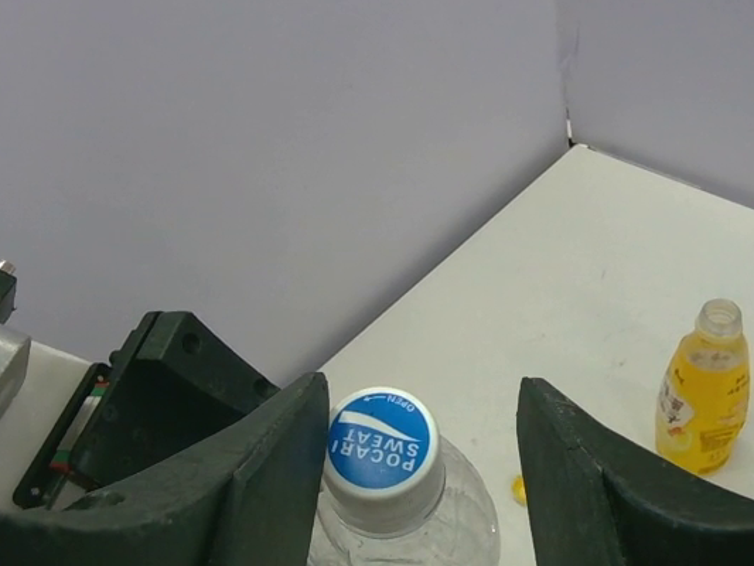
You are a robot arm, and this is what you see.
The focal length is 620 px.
Operator: If someone behind the camera can't find the cap at column 385, row 471, should I say check to the left or right of the yellow bottle at column 705, row 385?
Robot: left
Operator: Two claims: the cap at column 385, row 471 is to the left of the yellow bottle at column 705, row 385, or the cap at column 385, row 471 is to the right of the yellow bottle at column 705, row 385, from the camera's view. Which direction appears in the true claim: right or left?
Robot: left
Operator: If the true camera distance of the yellow bottle at column 705, row 385 were mistakenly recorded as the distance of the cap at column 385, row 471, would the recorded value for the cap at column 385, row 471 be too low or too high?
Robot: too high
